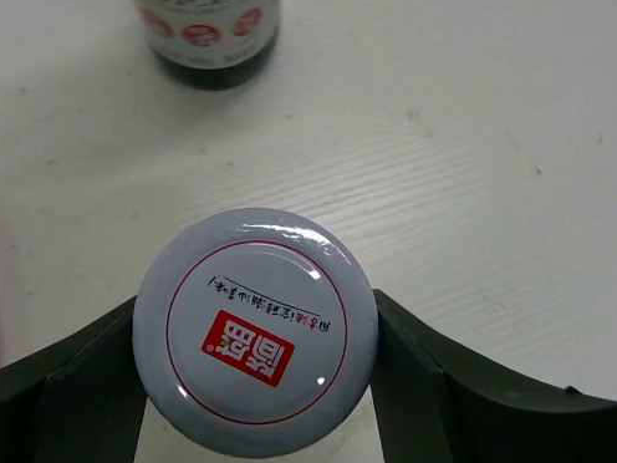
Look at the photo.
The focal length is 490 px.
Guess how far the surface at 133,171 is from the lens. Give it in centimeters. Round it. 23 cm.
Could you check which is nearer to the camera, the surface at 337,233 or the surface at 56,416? The surface at 56,416.
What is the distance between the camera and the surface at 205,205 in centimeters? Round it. 23 cm.
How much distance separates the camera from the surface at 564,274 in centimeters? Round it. 24 cm.
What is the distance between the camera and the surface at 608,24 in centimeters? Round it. 27 cm.
